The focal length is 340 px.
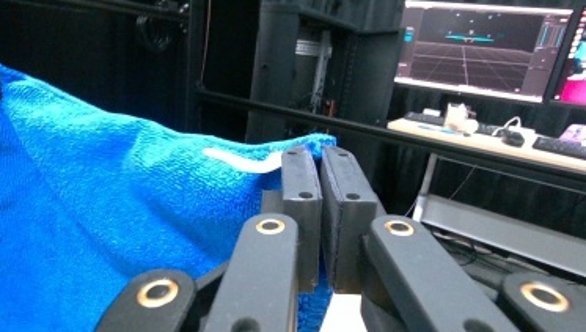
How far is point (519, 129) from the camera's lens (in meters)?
1.322

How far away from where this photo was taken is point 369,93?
1722mm

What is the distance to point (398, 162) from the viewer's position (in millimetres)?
2016

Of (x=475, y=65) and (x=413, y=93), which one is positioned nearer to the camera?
(x=475, y=65)

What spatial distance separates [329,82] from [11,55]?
1.543 meters

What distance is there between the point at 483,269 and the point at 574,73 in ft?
3.343

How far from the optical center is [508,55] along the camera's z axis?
1.359 meters

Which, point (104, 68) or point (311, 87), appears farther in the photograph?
point (311, 87)

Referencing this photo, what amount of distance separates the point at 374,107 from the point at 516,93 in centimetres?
57.2

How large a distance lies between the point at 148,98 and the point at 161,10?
0.373m

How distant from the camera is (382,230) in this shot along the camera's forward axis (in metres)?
0.071

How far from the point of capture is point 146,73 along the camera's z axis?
142.9 cm

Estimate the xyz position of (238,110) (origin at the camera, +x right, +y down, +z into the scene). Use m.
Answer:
(-0.269, -0.270, 1.666)

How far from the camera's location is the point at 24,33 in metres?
1.001

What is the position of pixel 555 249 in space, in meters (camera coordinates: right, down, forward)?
(1.081, 0.343, 1.421)

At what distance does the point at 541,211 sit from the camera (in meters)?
1.715

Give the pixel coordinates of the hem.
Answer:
[313, 142]

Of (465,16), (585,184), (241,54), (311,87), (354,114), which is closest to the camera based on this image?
(585,184)
